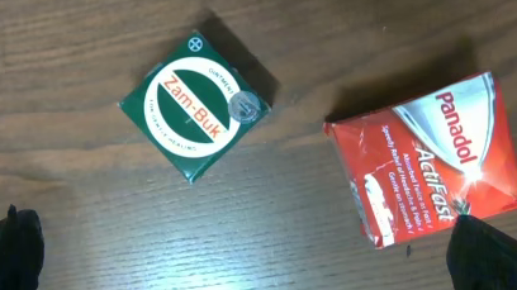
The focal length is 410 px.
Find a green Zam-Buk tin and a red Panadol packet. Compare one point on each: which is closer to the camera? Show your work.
Green Zam-Buk tin: pixel (193, 105), depth ~ 23.1 cm
Red Panadol packet: pixel (427, 153), depth ~ 20.9 cm
Depths: 20.9 < 23.1
Answer: red Panadol packet
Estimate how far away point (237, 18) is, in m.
0.26
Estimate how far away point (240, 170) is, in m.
0.26
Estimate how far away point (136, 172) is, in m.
0.26
